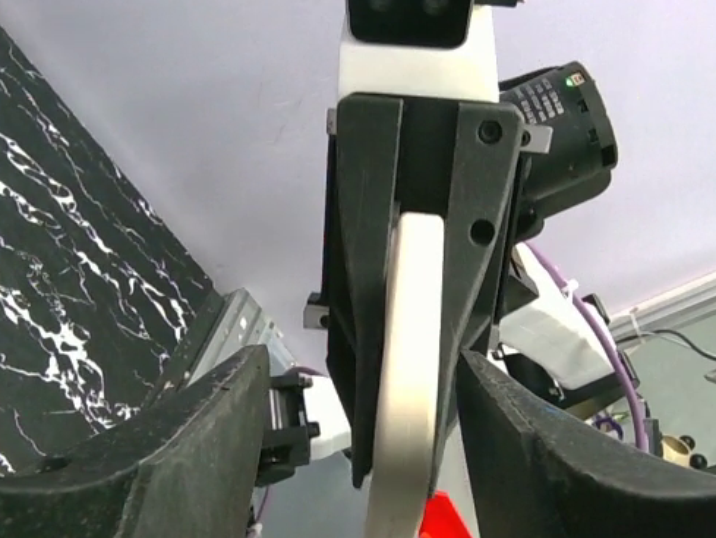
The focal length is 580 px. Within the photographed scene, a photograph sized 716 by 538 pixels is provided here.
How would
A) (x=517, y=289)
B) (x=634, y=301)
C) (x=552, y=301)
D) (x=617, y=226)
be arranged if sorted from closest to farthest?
1. (x=517, y=289)
2. (x=552, y=301)
3. (x=617, y=226)
4. (x=634, y=301)

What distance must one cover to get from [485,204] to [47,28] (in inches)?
25.42

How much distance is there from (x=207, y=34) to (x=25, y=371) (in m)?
0.389

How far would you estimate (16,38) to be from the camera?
2.082 ft

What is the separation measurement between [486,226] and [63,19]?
2.087 ft

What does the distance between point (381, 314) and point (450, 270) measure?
0.025 m

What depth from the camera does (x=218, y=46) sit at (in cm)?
63.2

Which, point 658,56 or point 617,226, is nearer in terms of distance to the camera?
point 658,56

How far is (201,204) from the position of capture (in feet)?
2.399

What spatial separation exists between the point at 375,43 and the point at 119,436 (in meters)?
0.156

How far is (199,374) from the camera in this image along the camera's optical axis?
65.1 centimetres

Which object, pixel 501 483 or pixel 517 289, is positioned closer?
pixel 501 483

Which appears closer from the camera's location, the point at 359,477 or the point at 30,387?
the point at 359,477

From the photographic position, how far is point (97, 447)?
8.2cm

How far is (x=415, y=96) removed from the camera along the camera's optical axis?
193mm

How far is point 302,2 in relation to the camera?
601 millimetres

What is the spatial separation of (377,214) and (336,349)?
0.206ft

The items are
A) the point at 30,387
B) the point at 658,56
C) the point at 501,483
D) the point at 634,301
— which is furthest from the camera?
the point at 634,301

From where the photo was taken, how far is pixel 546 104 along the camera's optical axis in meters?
0.264

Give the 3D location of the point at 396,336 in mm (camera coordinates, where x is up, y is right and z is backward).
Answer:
(-15, 9, -128)

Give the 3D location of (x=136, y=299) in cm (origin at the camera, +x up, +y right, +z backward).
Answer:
(-3.3, -23.4, -61.0)

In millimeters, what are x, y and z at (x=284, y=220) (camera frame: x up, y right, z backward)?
(61, -93, -737)

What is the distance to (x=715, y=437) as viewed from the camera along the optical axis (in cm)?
270.1
